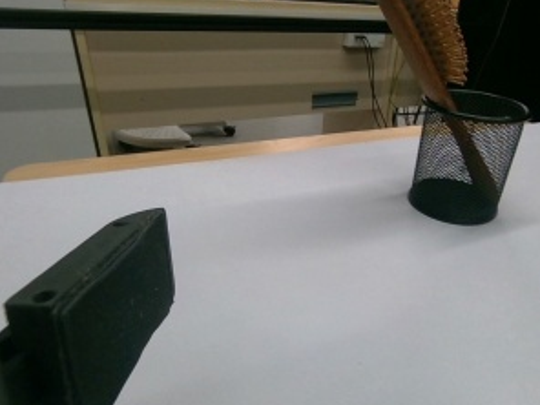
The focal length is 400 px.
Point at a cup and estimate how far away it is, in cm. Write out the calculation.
Location: (471, 137)
Opposite edges: (418, 150), (509, 164)
Span in pixels = √((509 − 418)² + (164 − 150)²) = 92 px
Physical span ≈ 7.6 cm
Depth = focal length × physical span / span in pixels = 400 × 7.6 / 92 = 33.0 cm
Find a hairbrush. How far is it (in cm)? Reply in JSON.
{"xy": [415, 2], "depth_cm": 27.9}
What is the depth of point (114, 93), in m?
1.304
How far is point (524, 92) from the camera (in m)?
1.538
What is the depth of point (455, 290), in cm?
27.0
